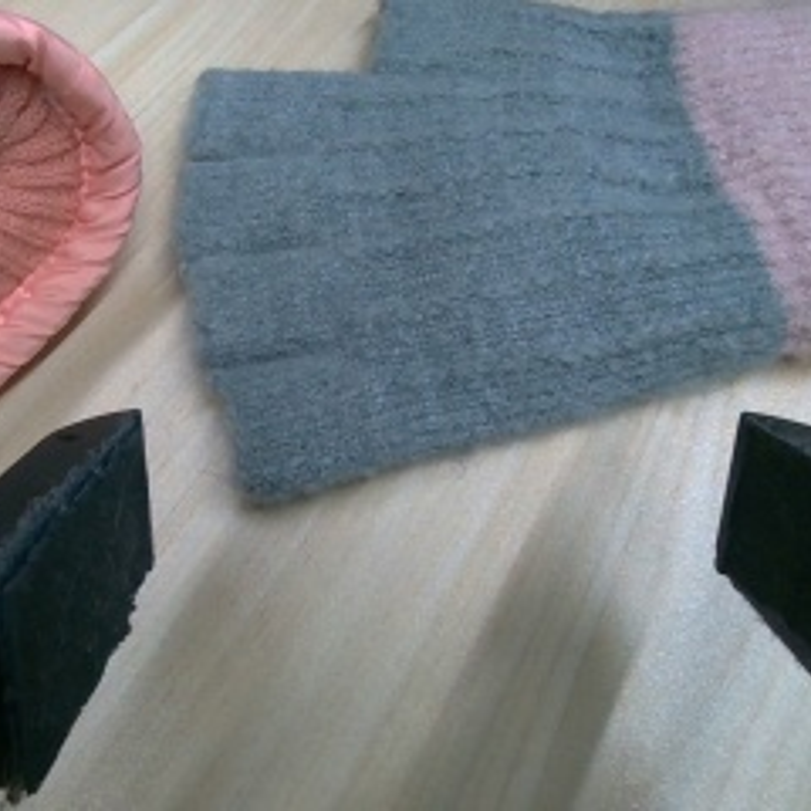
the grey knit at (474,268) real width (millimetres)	107
